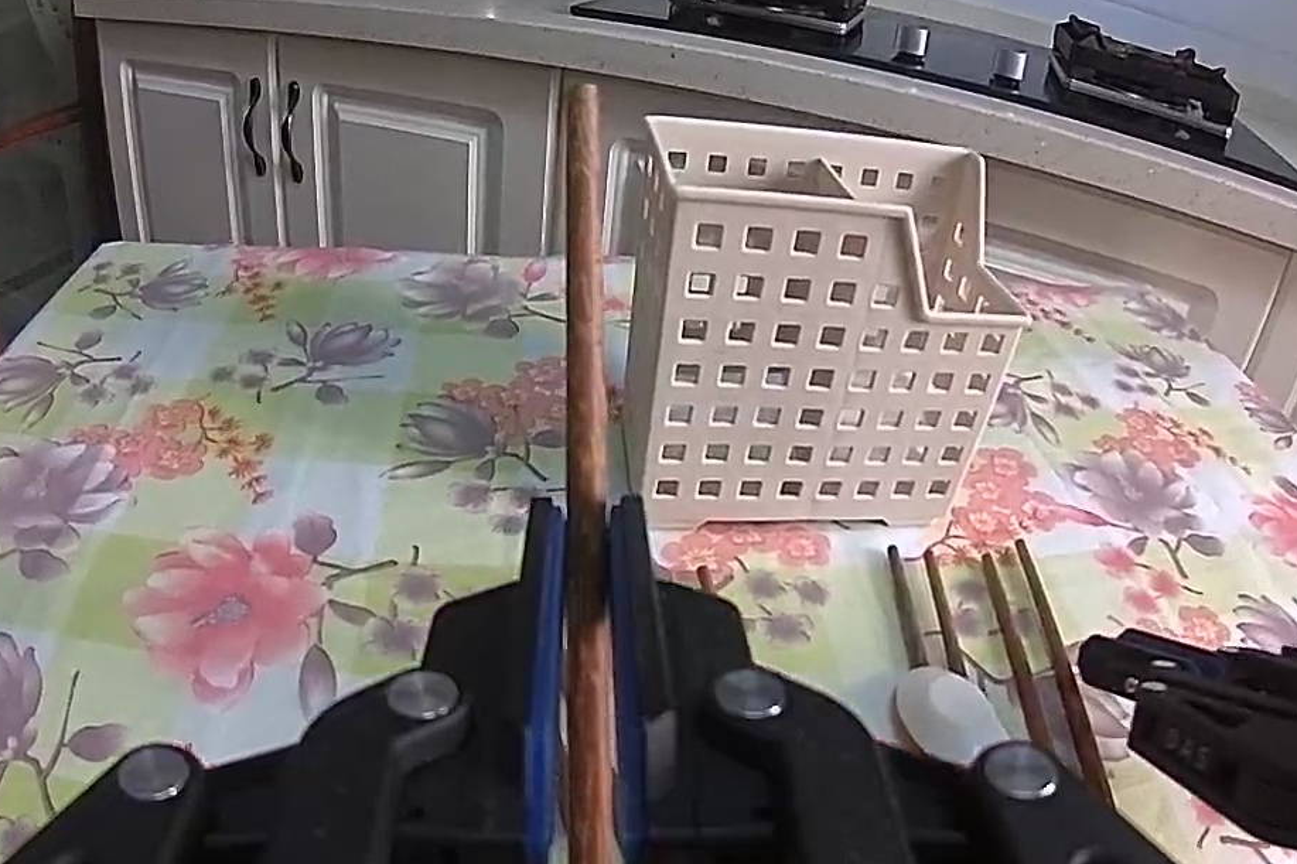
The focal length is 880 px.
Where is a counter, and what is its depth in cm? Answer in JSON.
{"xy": [451, 4], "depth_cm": 91.4}
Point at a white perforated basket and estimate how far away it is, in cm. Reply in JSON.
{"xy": [812, 351], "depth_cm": 30.9}
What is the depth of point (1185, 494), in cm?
38.6
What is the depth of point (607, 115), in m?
0.852
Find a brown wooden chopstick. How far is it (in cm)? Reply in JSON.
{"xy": [586, 301], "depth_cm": 16.2}
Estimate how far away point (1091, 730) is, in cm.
25.8
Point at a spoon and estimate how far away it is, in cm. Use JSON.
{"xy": [939, 713], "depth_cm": 26.0}
